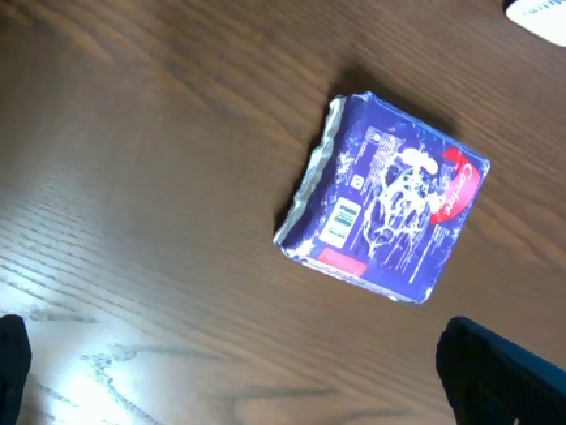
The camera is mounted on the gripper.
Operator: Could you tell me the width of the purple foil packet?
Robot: 12.4 cm
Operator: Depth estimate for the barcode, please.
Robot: 29.6 cm
